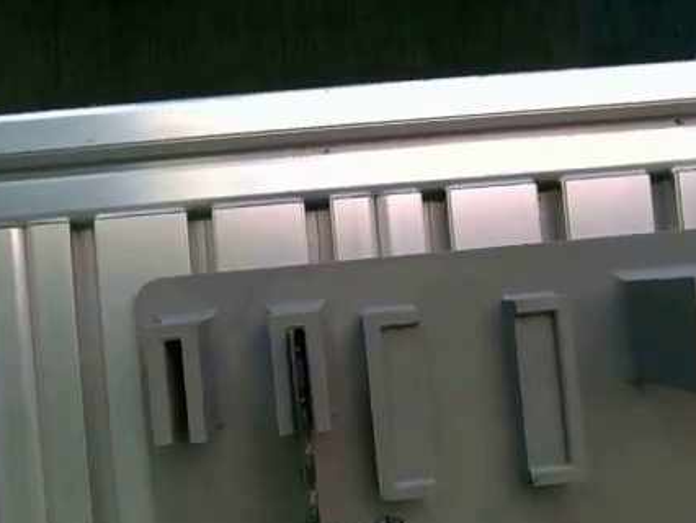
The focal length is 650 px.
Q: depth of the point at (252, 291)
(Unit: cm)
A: ~20.8cm
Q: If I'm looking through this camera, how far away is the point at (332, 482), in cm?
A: ~20.6cm
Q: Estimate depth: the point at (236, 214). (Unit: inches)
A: ~8.5in
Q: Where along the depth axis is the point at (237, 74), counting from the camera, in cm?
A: ~105.6cm
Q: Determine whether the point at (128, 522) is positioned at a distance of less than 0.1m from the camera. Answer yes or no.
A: No
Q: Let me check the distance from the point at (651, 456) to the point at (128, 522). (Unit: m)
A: ~0.174m
